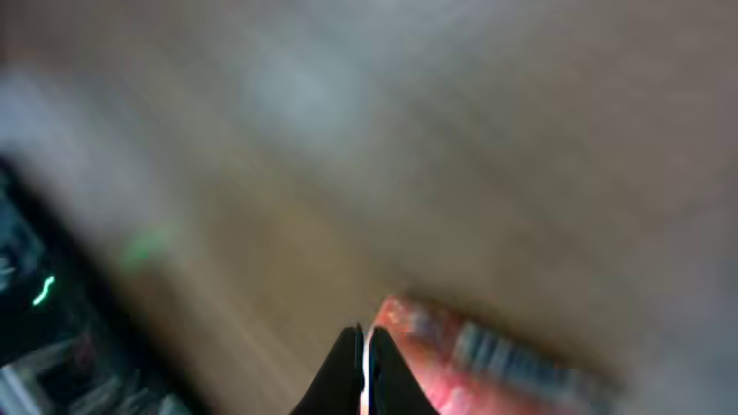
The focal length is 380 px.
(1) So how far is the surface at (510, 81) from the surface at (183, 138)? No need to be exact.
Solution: approx. 141 millimeters
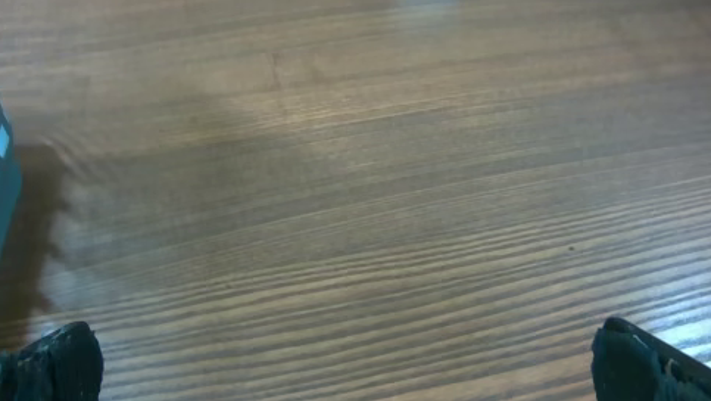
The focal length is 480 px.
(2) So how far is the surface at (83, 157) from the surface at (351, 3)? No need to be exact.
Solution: approx. 304 millimeters
